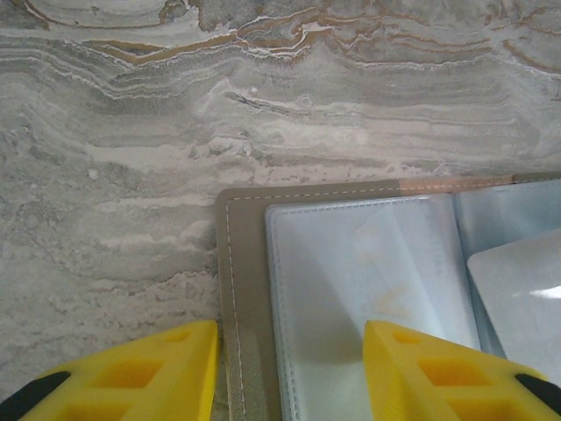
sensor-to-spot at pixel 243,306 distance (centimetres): 9.7
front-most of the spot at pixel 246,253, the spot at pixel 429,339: spot at pixel 429,339
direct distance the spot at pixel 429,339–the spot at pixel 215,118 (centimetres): 8.3
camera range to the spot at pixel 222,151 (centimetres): 10.3
